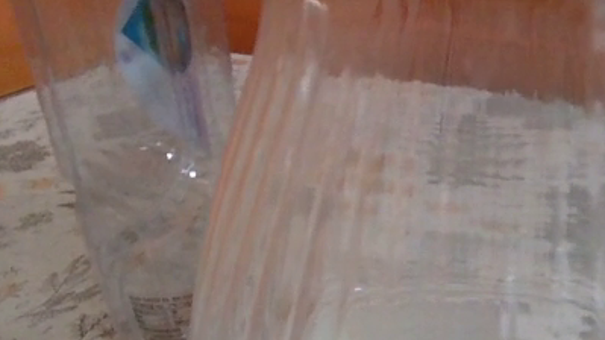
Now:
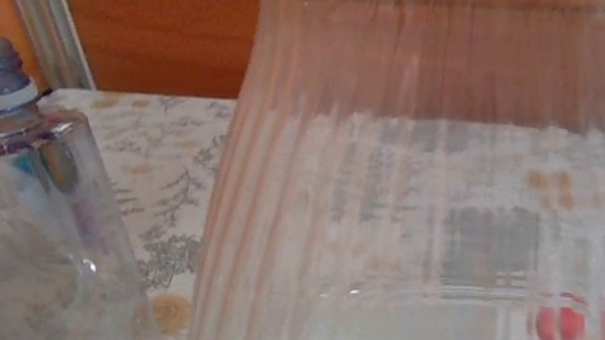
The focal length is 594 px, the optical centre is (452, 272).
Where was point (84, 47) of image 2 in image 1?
hidden
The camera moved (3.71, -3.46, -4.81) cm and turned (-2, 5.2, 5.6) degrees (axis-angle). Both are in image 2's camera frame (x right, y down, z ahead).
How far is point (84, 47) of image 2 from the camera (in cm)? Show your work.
Match in image 1: hidden, so can't triangulate
Depth by eye ≈ 68.5 cm
